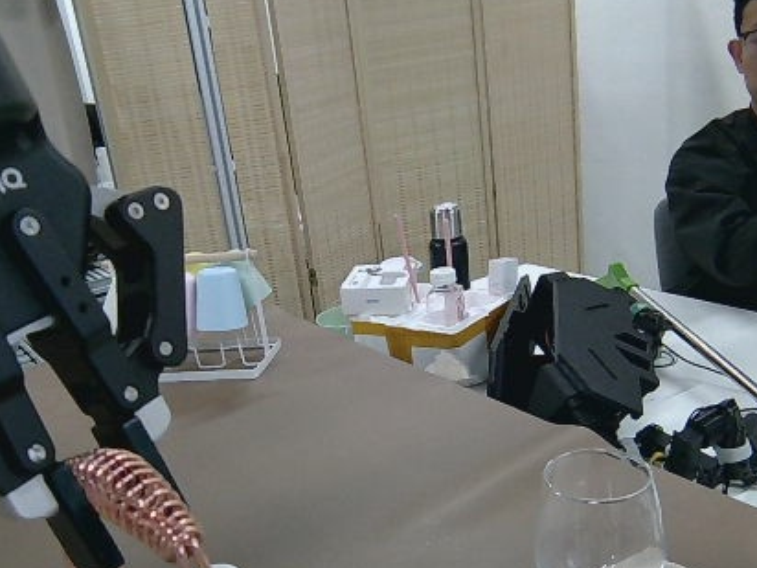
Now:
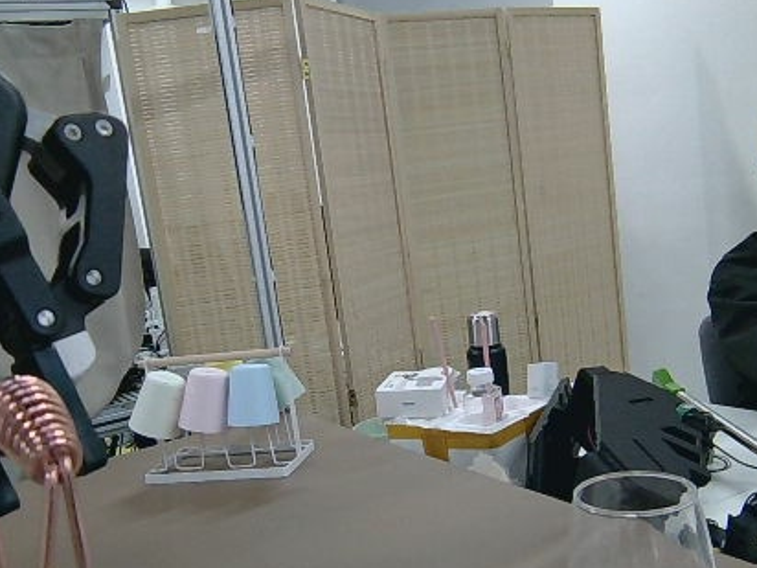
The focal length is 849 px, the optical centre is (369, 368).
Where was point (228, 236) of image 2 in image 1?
[182, 110]
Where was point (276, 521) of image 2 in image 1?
[249, 428]
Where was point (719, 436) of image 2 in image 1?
[668, 335]
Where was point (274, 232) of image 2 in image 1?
[230, 107]
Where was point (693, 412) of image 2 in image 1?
[645, 312]
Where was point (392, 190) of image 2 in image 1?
[350, 57]
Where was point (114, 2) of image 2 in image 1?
out of view
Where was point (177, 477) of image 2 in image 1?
hidden
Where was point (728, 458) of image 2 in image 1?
[674, 355]
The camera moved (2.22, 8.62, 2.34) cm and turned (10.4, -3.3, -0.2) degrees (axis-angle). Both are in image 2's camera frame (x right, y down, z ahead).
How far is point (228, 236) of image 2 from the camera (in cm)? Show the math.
Match in image 1: (182, 110)
Lens distortion: small
Corrected for the turn = (182, 110) rotated by (-10.4, 3.3, 0.2) degrees = (239, 273)
Disparity in y = 273 − 236 = 37 px
Pixels from centre = 273 − 368 = -95 px
Depth = (focal length × move down − pixels from centre × move ahead) ÷ disparity = (849 × 8.62 − (-95) × 2.34) ÷ 37 = (7318.38 − (-222.3)) ÷ 37 = 7540.68 ÷ 37 = 203.8 cm
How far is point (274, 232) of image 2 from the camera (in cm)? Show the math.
Match in image 1: (230, 107)
Lens distortion: small
Corrected for the turn = (230, 107) rotated by (-10.4, 3.3, 0.2) degrees = (285, 269)
Disparity in y = 269 − 232 = 37 px
Pixels from centre = 269 − 368 = -99 px
Depth = (focal length × move down − pixels from centre × move ahead) ÷ disparity = (849 × 8.62 − (-99) × 2.34) ÷ 37 = (7318.38 − (-231.66)) ÷ 37 = 7550.04 ÷ 37 = 204.1 cm
